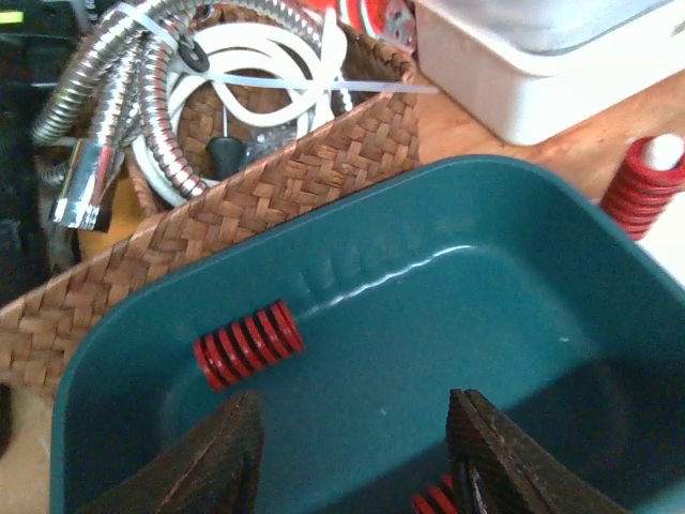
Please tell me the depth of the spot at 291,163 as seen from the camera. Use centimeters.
20.3 centimeters
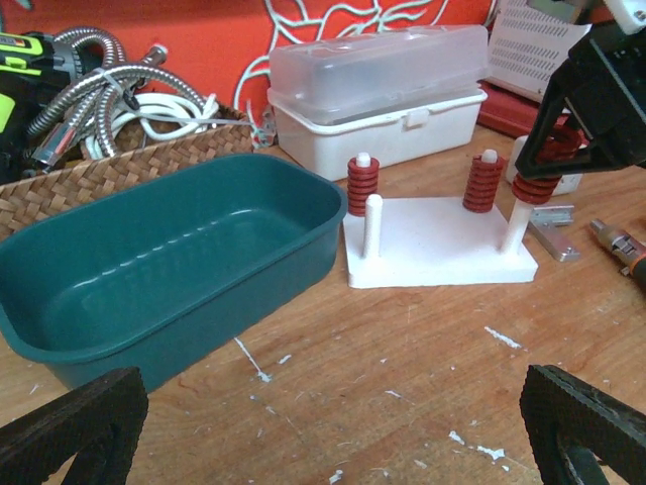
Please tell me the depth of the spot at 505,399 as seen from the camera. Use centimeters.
24.7 centimeters
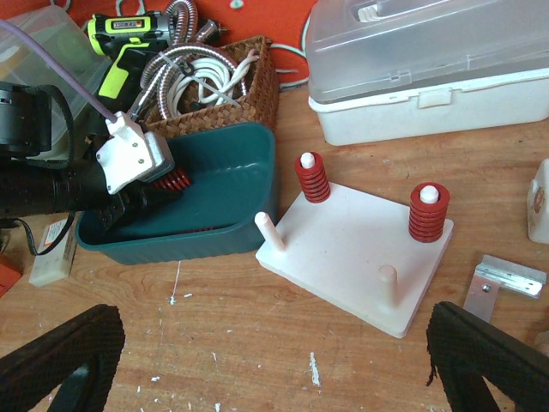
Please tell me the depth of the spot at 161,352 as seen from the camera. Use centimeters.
33.4 centimeters
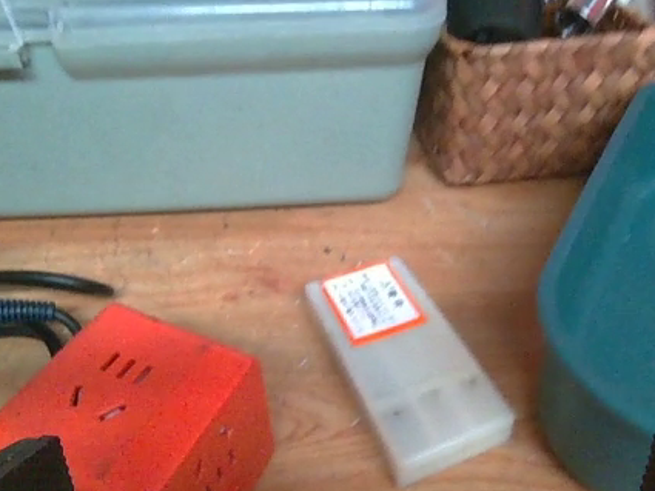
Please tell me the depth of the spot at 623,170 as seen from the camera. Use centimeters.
29.5 centimeters
